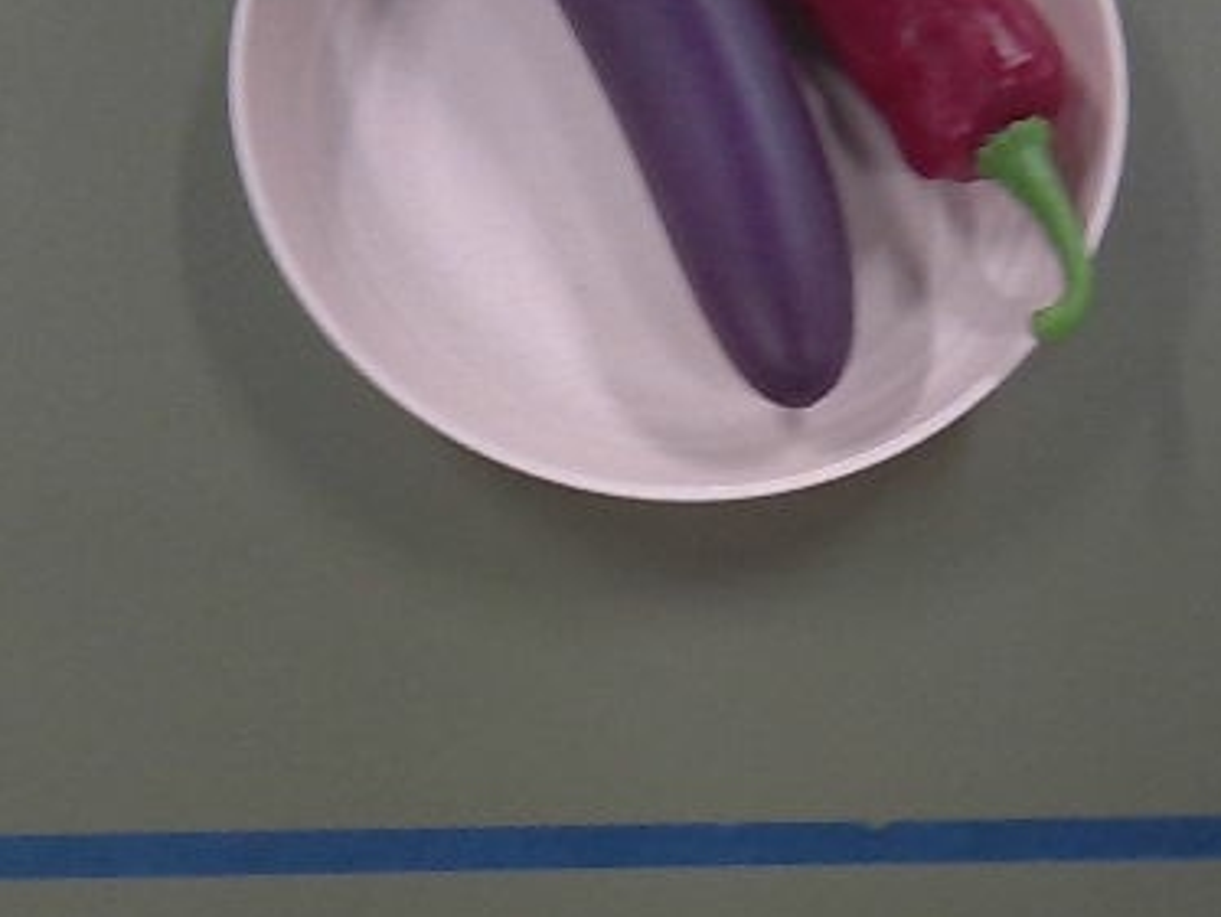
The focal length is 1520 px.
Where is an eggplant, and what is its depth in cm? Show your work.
Location: (670, 17)
Edge pixels: (623, 129), (784, 49)
Span in pixels = sqrt((784 - 623)^2 + (129 - 49)^2) = 180 px
Physical span ≈ 3.9 cm
Distance = focal length * physical span / span in pixels = 1520 * 3.9 / 180 = 32.9 cm
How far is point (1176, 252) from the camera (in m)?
0.366
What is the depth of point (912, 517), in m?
0.355
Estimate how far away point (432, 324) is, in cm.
34.9
